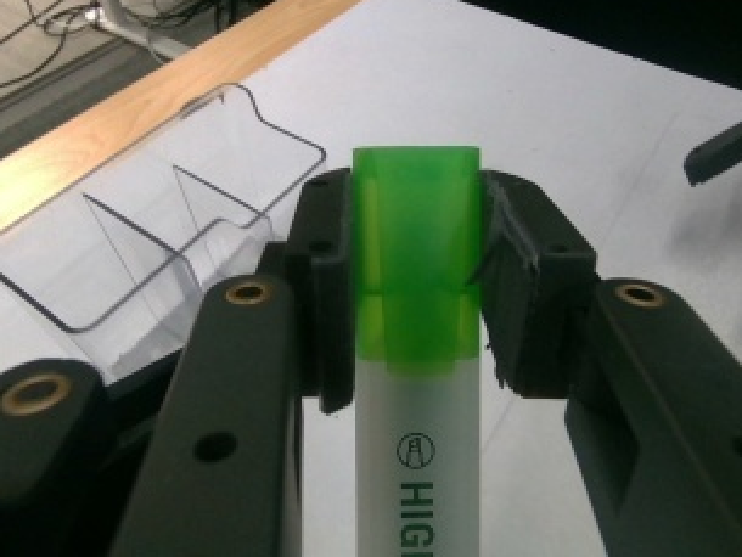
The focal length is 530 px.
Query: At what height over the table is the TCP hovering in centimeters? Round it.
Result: 16 centimetres.
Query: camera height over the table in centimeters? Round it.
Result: 24 centimetres.
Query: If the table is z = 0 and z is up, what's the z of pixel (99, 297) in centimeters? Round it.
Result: 5 centimetres.
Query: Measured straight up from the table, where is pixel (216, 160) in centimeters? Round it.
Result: 7 centimetres.
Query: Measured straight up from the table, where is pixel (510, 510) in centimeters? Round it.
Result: 0 centimetres.
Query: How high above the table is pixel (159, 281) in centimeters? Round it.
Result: 9 centimetres.
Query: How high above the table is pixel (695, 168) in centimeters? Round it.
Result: 5 centimetres.
